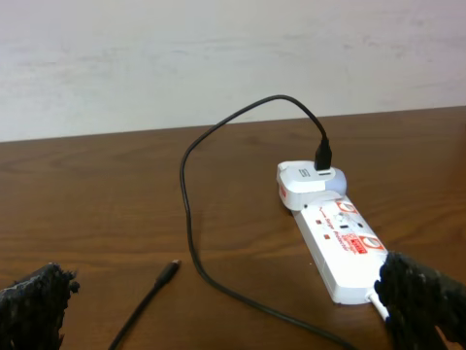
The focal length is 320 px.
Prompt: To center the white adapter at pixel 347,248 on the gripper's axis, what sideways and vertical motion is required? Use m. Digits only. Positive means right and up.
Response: [0.123, -0.113]

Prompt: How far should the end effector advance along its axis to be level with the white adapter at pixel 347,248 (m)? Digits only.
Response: 0.166

